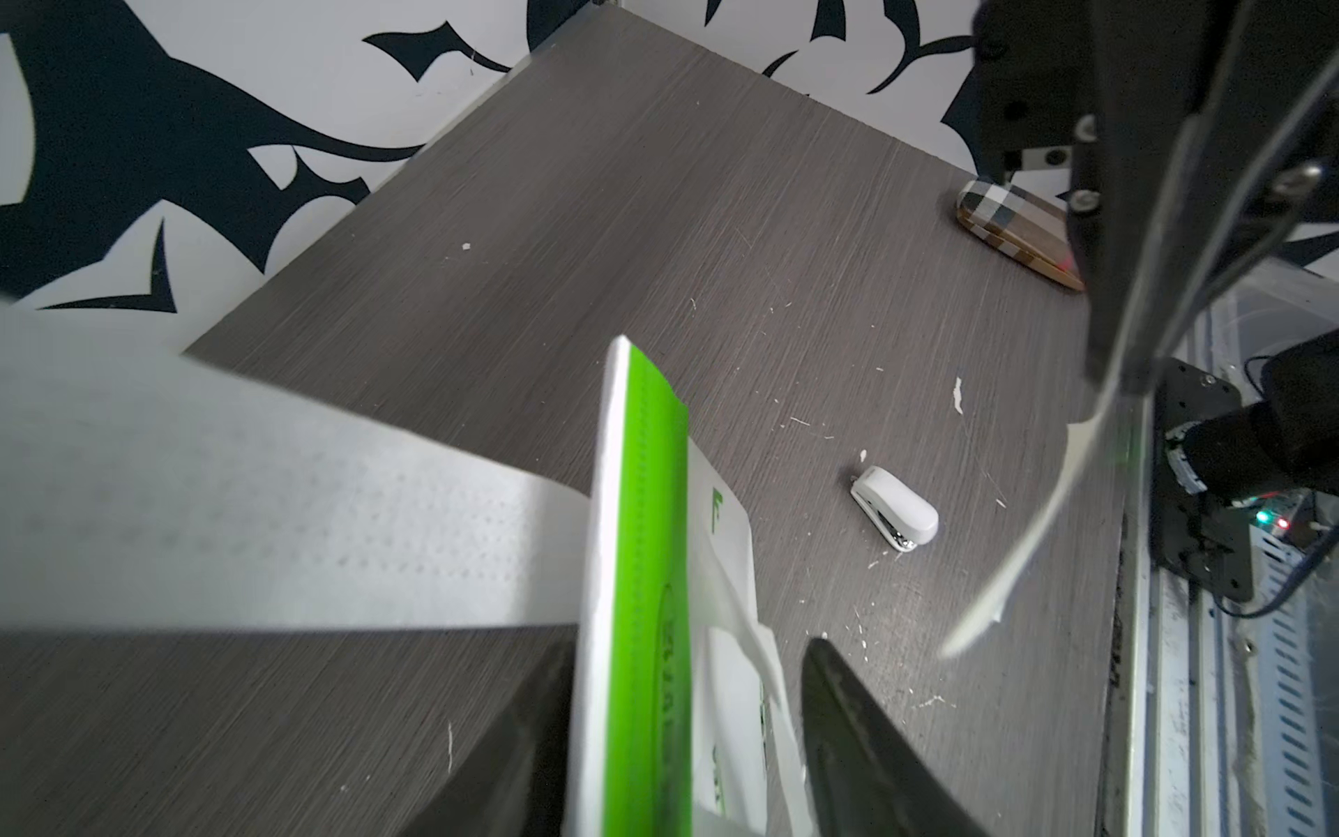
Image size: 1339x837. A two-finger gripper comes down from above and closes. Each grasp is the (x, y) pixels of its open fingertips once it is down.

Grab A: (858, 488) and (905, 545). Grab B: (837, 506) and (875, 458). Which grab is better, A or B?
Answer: B

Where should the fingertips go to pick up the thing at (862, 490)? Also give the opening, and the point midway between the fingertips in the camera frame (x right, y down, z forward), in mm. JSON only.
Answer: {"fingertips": [[843, 469], [931, 552]], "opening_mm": 81, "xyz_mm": [154, 76, 354]}

